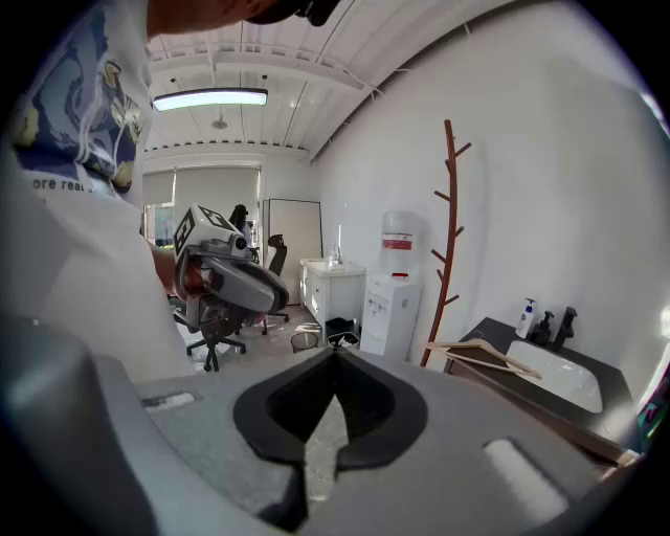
[request] Range to point column 247, row 185?
A. 8.4 ft B. 17.3 ft
[reply] A.
[request] What's the z-distance of point column 280, row 159 from the camera?
A. 8.5 ft B. 4.7 ft
[reply] A.
[request] What depth would a depth sensor at the camera report for point column 348, row 265?
A. 6.1 ft B. 12.5 ft
[reply] A.
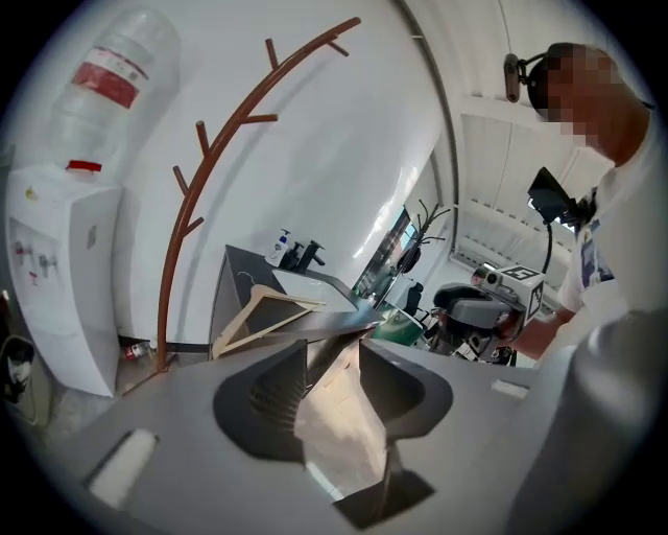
[request] Range to point column 325, row 124?
A. 1.9 ft B. 1.3 ft
[reply] A.
[request] What's the z-distance of point column 384, row 271 from the camera?
A. 11.7 ft B. 7.6 ft
[reply] B.
[request] What depth would a depth sensor at the camera report for point column 338, row 251?
A. 3.5 ft B. 5.6 ft C. 8.7 ft
[reply] A.
